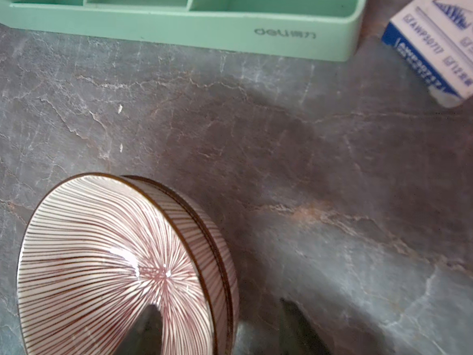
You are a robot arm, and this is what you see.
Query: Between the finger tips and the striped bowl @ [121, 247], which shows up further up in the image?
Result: In the image, the striped bowl @ [121, 247] appears further up.
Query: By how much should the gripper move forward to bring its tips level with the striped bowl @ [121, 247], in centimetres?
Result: 6.1 centimetres more.
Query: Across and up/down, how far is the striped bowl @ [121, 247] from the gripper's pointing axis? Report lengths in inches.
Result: Move the gripper 2.2 inches left and 1.0 inches down.
